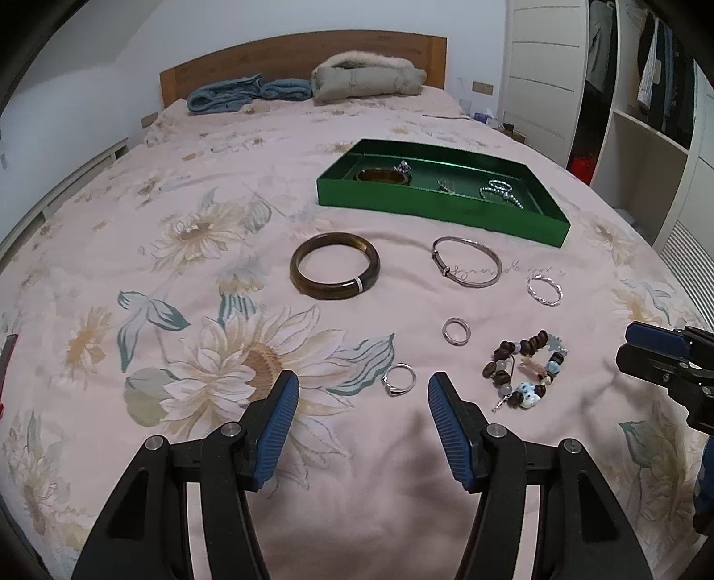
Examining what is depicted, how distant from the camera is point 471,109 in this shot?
4.721 feet

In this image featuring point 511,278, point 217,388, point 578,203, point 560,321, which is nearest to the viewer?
point 217,388

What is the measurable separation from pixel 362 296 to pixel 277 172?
0.991 feet

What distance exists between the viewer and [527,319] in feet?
0.633

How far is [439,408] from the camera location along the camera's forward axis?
102 millimetres

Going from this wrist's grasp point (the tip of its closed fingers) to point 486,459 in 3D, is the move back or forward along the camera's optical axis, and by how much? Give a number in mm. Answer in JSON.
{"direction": "back", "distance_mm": 64}

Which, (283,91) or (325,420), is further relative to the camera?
(283,91)

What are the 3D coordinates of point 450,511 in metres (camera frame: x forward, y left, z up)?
(0.108, -0.045, -0.108)

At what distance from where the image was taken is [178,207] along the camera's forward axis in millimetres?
330

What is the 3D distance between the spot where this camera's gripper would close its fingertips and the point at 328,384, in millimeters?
35

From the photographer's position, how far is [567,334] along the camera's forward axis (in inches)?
7.15

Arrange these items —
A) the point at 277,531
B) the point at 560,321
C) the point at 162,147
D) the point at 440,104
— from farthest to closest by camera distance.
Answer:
the point at 440,104, the point at 162,147, the point at 560,321, the point at 277,531

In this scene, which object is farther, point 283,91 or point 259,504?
point 283,91

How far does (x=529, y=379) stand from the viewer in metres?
0.157

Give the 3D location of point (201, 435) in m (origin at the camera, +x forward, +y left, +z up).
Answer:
(0.127, 0.095, -0.077)

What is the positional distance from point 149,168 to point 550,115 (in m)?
1.915

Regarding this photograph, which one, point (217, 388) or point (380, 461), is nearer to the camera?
point (380, 461)

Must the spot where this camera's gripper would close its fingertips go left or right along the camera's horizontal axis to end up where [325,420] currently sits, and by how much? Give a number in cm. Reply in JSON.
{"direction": "left", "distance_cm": 2.1}

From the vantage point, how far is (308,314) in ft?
0.639

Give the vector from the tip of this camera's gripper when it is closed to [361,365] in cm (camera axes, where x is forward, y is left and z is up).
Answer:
(3.6, 0.1, -0.3)

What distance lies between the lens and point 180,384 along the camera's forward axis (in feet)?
0.484

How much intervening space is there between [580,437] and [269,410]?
0.190 metres

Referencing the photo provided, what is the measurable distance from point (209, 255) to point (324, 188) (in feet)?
0.485

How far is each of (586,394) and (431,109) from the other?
4.236 feet

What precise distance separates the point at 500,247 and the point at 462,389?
171mm

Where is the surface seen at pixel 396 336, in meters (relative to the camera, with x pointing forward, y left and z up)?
(0.183, -0.022, -0.022)

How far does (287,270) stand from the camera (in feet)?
0.743
